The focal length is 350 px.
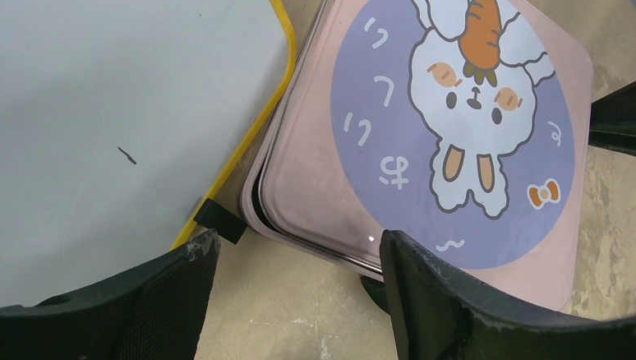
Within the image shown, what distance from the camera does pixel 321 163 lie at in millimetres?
157

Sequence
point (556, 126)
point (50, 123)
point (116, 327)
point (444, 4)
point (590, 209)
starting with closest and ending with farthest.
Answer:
point (116, 327) → point (50, 123) → point (444, 4) → point (556, 126) → point (590, 209)

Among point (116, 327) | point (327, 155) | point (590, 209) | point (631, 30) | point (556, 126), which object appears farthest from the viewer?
point (631, 30)

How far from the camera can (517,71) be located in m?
0.20

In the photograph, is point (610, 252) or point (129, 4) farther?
point (610, 252)

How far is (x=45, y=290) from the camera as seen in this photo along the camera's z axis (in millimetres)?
131

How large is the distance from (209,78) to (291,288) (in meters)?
0.13

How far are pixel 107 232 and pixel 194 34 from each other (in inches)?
3.41

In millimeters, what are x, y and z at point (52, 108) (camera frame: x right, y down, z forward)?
(-83, -22, 110)

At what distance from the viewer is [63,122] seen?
11.4cm

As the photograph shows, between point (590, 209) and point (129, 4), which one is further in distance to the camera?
point (590, 209)

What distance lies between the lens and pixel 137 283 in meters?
0.09

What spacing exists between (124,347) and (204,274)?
2.04 inches

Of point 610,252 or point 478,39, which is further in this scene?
point 610,252

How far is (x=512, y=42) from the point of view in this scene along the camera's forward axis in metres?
0.20

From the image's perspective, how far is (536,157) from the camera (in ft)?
0.66

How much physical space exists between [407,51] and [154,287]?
15.4cm

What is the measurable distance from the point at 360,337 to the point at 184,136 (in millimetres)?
163

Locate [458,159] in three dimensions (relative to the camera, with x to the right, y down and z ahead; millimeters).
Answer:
(74, -11, 183)

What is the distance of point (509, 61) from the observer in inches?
7.96

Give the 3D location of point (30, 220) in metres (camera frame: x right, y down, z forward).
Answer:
(-0.095, 0.013, 0.118)

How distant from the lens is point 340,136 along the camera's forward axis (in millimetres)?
162
